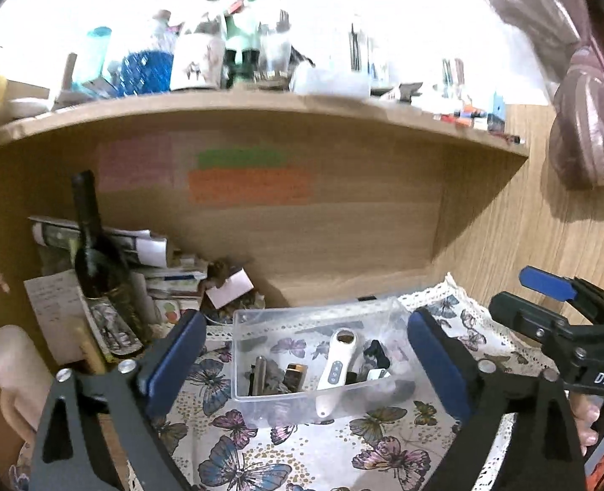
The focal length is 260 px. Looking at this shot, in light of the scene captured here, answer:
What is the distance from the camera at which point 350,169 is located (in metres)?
0.45

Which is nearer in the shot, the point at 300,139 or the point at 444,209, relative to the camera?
the point at 300,139

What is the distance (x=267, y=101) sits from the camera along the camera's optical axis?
7.30 inches

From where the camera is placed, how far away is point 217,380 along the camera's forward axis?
1.014 ft

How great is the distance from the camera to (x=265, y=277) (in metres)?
0.49

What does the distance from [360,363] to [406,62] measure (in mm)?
586

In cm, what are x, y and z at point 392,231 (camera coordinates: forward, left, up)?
(52.9, -19.3, 3.0)

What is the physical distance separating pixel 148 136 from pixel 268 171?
0.21m

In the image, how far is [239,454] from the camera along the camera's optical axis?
0.21 metres

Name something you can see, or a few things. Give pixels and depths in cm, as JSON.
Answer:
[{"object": "cluttered shelf", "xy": [265, 99], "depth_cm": 18.4}, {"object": "small white card box", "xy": [229, 292], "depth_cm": 39.4}, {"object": "silvery metal cylinder", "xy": [259, 374], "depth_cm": 33.3}, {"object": "butterfly-print cloth", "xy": [265, 452], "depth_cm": 21.7}, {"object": "dark wine bottle", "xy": [96, 258], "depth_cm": 22.0}]

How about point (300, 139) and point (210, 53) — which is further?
point (300, 139)

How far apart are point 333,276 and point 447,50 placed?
615 mm

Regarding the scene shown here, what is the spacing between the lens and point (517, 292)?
0.34 meters

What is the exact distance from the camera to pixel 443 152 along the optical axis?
488 millimetres

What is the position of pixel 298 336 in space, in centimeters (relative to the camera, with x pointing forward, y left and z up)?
(41.8, 0.6, -15.3)

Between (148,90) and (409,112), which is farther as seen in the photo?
(409,112)

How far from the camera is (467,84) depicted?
38.6 centimetres

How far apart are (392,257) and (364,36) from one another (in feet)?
1.49
